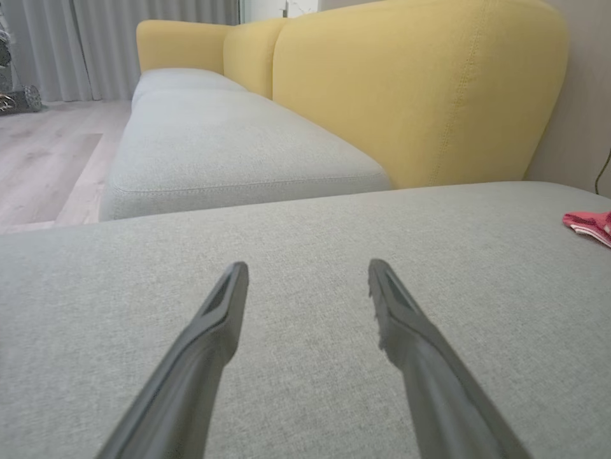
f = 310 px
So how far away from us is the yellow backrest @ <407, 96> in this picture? ~0.662 metres
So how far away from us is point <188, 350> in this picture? ~0.069 metres
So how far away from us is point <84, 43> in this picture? ~2.767 metres
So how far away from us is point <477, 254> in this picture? ~0.289 metres
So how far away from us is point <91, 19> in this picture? ~2.708 metres
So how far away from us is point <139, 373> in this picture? ~0.164 metres
